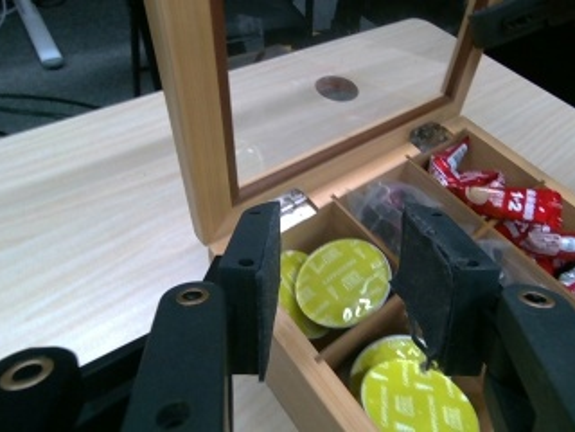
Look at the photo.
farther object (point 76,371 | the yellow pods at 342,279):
the yellow pods at 342,279
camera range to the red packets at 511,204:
22.9 centimeters
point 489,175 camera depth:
28.3 centimeters
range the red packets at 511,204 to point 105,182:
29.9 centimeters
